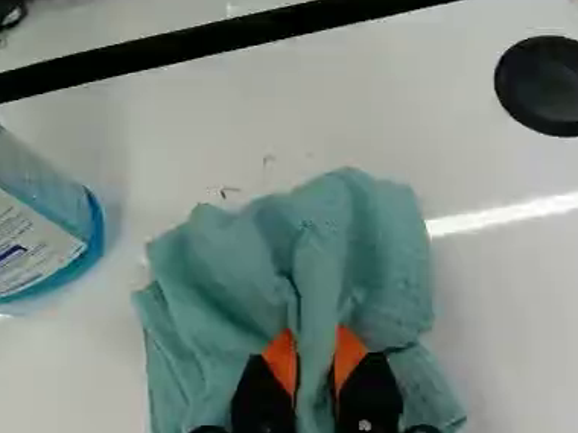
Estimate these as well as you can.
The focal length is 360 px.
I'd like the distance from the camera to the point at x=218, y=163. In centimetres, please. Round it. 28 centimetres
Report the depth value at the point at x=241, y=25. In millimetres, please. 334 millimetres
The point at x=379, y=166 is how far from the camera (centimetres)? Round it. 26 centimetres
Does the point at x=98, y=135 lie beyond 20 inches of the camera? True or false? False
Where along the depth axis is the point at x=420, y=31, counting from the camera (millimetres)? 312 millimetres
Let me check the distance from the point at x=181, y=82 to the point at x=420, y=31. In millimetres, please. 194 millimetres
